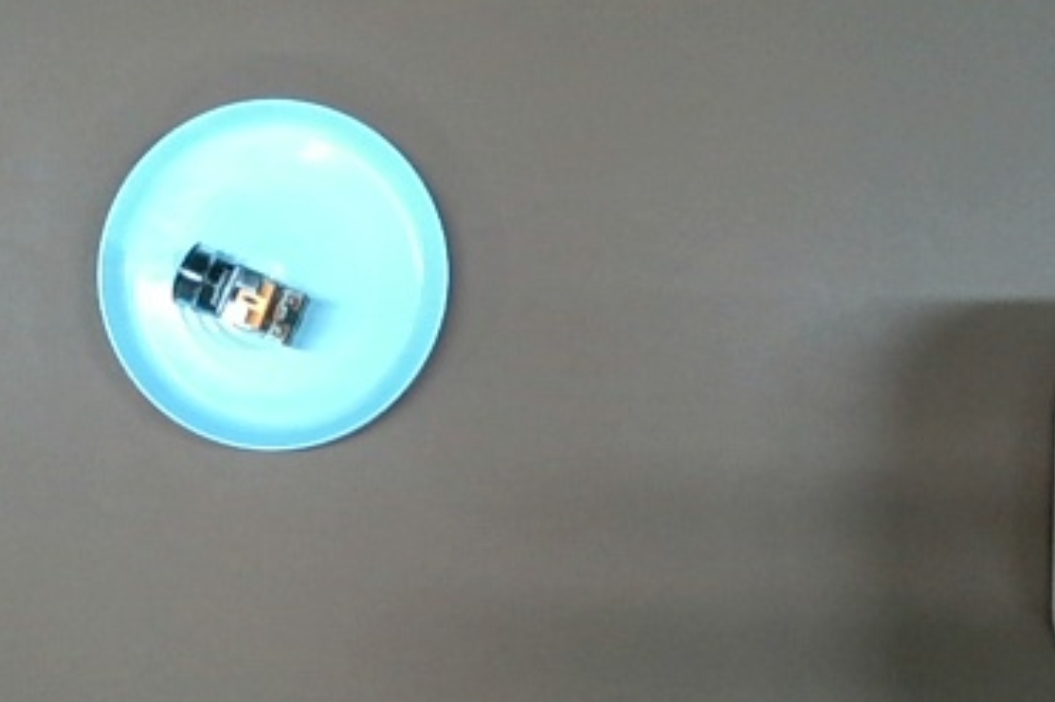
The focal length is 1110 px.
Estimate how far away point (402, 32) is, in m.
0.600
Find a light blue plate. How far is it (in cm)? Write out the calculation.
Position in the image: (282, 186)
Opposite edges: (117, 353), (430, 196)
Span in the image = √((430 - 117)² + (353 - 196)²) = 350 px
Physical span ≈ 18.5 cm
Distance from the camera = focal length · physical span / span in the image = 1110 · 18.5 / 350 = 58.7 cm
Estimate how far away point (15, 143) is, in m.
0.601
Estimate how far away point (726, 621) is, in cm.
60.1
